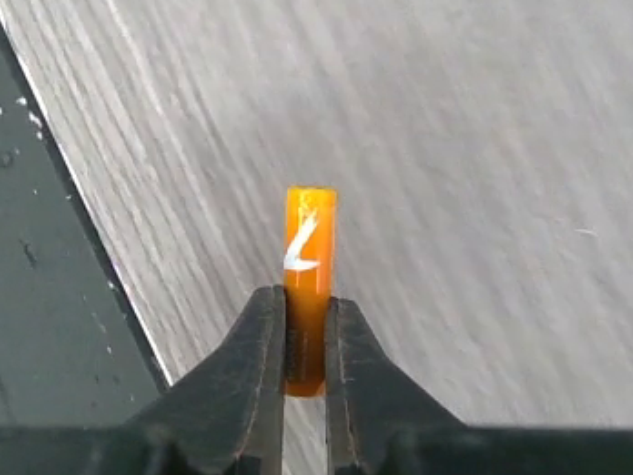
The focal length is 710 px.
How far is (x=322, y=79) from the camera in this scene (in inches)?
7.69

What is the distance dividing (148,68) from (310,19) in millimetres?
46

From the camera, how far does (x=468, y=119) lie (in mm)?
198

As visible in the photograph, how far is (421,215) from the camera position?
7.79 inches

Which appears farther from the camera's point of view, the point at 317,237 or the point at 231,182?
the point at 231,182

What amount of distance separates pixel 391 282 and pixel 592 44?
8.8 centimetres

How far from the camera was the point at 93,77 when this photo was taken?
191 mm

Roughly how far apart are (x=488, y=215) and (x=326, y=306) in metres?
0.074

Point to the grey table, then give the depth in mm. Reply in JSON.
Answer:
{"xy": [499, 62], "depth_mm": 198}

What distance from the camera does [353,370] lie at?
0.100m

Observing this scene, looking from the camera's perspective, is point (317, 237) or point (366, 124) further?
point (366, 124)

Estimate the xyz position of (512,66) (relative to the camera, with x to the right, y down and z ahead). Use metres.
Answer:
(0.055, -0.048, 0.198)

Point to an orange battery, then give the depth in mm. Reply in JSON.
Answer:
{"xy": [311, 253], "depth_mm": 141}

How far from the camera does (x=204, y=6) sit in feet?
0.633

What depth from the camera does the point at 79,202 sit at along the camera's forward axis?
19.2 centimetres

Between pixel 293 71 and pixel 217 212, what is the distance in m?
0.044

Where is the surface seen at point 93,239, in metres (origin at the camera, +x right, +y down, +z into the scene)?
(-0.060, 0.000, 0.193)

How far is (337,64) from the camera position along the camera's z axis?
195mm

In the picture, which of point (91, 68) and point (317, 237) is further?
point (91, 68)
